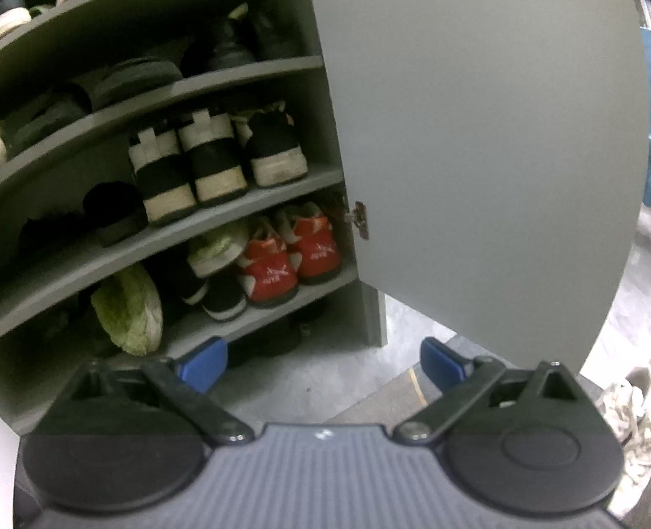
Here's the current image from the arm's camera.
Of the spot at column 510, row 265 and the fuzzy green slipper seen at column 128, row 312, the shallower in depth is the spot at column 510, row 265.
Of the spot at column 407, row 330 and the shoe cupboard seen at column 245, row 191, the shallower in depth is the shoe cupboard seen at column 245, row 191.
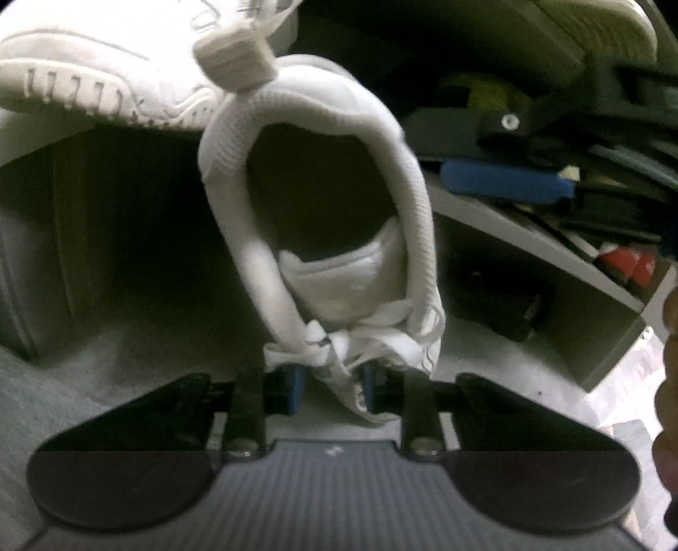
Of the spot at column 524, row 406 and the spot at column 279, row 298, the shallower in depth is the spot at column 524, row 406.
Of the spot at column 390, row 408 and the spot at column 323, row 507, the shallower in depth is the spot at column 323, row 507.
